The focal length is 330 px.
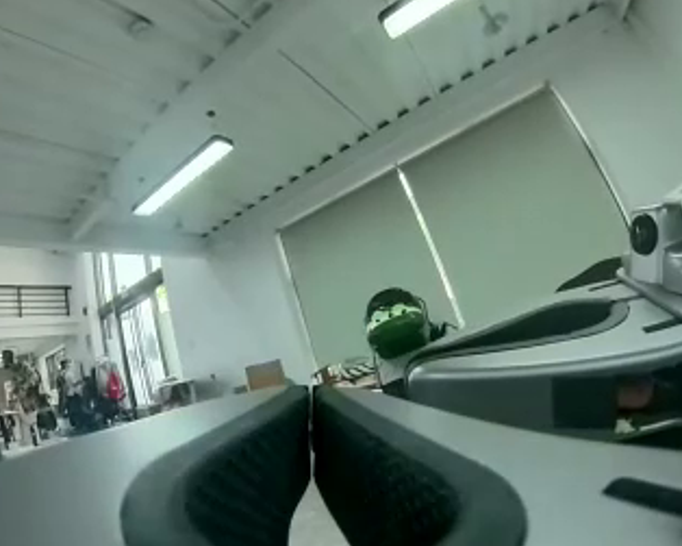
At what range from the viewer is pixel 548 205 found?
3064mm

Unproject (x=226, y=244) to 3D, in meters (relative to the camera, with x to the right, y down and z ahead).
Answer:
(-1.610, -0.382, 4.462)

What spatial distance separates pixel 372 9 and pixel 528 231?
2.573m

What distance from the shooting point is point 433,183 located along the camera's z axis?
3.501 m

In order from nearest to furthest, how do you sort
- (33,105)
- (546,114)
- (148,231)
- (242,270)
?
1. (33,105)
2. (546,114)
3. (148,231)
4. (242,270)

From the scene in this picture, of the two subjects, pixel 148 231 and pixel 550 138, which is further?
pixel 148 231

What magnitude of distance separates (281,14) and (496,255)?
9.725ft

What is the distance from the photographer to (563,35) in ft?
8.401

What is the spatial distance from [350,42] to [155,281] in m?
4.865

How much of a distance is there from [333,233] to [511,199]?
6.707ft

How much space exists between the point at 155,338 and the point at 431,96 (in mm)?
5535

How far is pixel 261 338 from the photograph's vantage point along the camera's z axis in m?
4.301

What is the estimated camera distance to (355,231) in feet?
12.701

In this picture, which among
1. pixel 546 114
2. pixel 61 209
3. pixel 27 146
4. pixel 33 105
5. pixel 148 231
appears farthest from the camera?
pixel 148 231

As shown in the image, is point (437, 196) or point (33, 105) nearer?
point (33, 105)

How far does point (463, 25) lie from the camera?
217.3cm

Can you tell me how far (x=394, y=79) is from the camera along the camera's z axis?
262.6 cm

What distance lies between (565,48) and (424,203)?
2270 mm

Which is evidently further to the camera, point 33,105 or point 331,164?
point 331,164

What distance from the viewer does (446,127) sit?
10.822 feet

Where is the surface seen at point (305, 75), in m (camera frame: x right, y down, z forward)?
(-0.255, -1.499, 2.213)

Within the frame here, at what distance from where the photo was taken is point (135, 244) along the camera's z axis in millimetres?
3620

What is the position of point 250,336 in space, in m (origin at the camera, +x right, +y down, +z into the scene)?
(-1.210, 0.875, 4.365)
